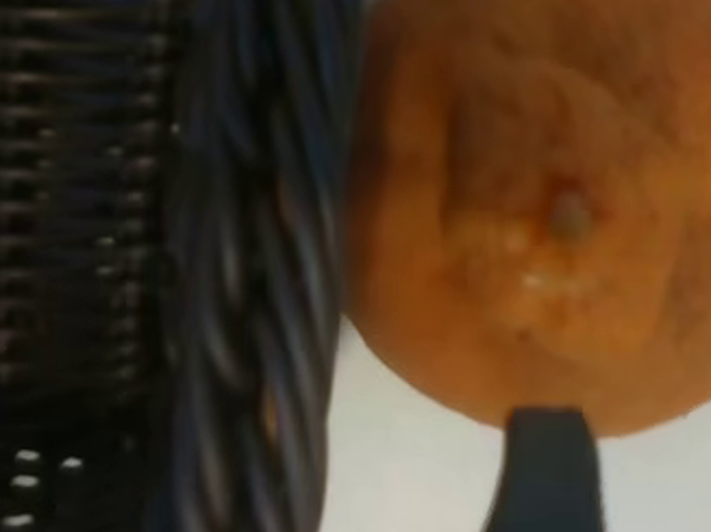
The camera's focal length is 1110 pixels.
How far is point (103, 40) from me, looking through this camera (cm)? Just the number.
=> 21.0
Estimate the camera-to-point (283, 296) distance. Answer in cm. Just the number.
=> 12.8
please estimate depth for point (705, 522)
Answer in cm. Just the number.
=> 20.3
